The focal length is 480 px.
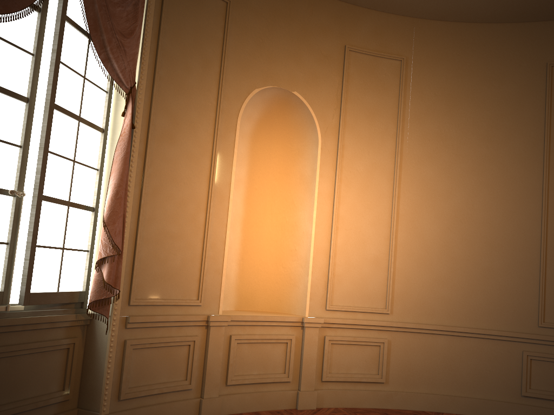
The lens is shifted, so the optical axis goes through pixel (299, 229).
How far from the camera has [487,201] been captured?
516 centimetres

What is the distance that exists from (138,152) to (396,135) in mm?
2783

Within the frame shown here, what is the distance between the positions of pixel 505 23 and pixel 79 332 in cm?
529

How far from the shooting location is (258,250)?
508 cm

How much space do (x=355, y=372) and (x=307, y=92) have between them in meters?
2.92

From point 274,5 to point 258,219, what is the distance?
2.15m

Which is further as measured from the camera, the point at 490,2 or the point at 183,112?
the point at 490,2

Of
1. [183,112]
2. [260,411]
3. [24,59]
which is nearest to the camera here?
[24,59]

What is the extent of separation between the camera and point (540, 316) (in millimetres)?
4903

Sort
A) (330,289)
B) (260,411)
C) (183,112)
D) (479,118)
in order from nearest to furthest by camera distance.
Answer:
(183,112), (260,411), (330,289), (479,118)

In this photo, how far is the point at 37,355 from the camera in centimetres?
329

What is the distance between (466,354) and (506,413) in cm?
68

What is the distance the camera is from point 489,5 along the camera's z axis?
5.02m

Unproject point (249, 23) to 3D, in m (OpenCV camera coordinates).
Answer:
(-0.47, -1.98, 4.59)

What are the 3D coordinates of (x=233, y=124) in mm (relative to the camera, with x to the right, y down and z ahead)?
(-605, -977, 4456)

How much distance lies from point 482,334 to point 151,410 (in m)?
3.33

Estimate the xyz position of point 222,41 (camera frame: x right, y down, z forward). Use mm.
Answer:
(-704, -1722, 4383)

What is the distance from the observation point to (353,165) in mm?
5090

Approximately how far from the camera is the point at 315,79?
16.4 feet

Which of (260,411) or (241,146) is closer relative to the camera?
(260,411)

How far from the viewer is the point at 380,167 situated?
516 cm

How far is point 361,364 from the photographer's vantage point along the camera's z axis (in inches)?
195

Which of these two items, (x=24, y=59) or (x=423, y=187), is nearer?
(x=24, y=59)
